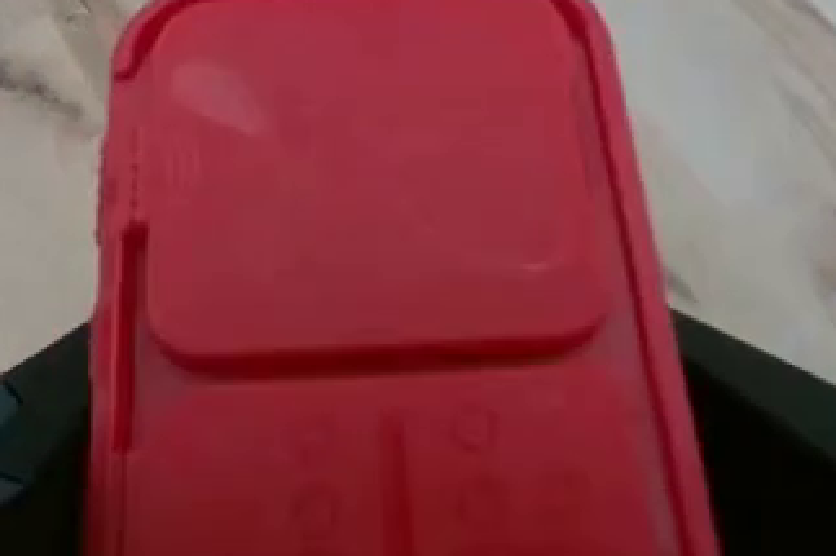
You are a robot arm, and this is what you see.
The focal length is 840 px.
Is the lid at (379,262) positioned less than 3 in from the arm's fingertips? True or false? true
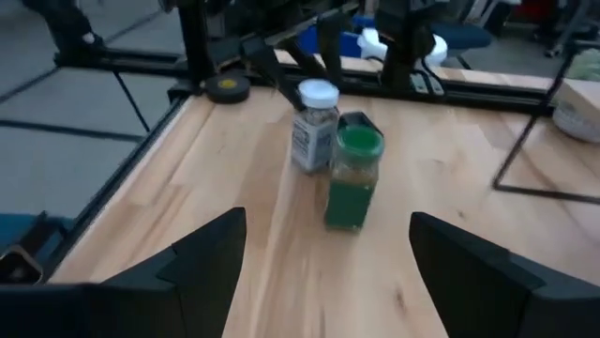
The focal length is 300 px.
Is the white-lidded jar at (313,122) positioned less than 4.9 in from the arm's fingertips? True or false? false
